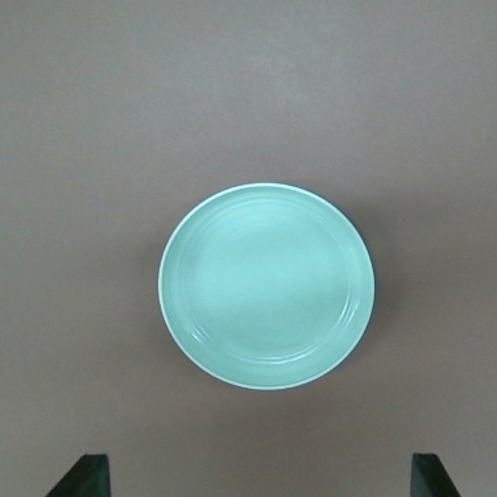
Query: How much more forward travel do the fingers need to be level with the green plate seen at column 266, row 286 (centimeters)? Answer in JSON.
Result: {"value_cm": 32.7}
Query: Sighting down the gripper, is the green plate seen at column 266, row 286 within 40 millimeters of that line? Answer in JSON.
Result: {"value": true}
